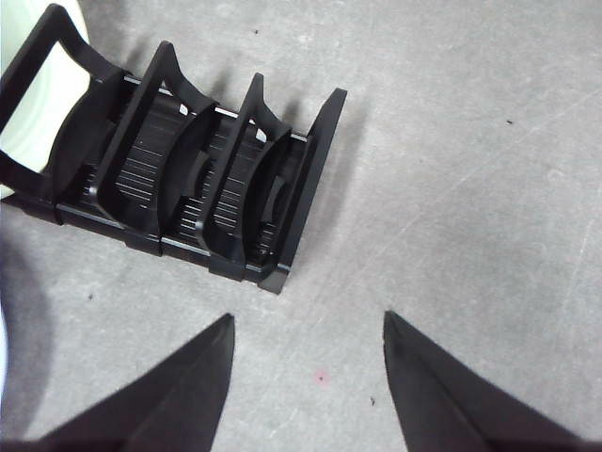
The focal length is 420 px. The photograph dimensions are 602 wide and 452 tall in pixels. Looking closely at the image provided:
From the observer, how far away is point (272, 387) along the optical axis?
27.4 cm

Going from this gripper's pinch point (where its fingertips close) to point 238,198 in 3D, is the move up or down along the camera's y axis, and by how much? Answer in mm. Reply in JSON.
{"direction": "up", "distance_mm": 48}

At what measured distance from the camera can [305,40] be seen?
0.355 meters

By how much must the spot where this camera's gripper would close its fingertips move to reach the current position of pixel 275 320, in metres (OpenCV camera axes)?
(-0.024, 0.035, 0.163)

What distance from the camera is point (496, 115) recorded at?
1.177ft

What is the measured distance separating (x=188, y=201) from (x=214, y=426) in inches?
7.98

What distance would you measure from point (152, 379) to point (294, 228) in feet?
0.480

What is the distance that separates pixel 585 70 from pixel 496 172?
0.487ft

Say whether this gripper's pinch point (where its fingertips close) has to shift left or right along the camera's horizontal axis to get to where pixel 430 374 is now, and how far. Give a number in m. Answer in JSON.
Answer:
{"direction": "right", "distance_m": 0.023}

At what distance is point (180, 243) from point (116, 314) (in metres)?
0.062

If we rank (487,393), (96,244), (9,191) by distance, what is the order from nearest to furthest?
(487,393) → (9,191) → (96,244)

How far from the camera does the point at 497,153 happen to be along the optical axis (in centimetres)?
34.8

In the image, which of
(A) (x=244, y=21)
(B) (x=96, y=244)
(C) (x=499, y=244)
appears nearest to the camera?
(B) (x=96, y=244)

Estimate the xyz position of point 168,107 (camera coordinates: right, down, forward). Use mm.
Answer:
(-99, -83, 302)

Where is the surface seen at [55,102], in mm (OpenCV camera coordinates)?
(-176, -85, 296)

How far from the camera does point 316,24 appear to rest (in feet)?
1.187

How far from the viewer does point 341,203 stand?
317mm

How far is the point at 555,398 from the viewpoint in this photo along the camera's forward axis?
0.296 m

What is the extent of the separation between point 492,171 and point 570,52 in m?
0.156

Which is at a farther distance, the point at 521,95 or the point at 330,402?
the point at 521,95

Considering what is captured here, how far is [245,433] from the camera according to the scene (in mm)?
264

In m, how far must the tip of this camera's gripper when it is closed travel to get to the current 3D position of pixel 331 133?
0.150

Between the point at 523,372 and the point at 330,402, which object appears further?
the point at 523,372

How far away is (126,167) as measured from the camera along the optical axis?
0.958 ft

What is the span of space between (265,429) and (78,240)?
173 mm

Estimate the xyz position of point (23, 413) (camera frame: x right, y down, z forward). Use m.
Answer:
(-0.169, 0.112, 0.250)

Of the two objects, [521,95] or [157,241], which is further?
[521,95]
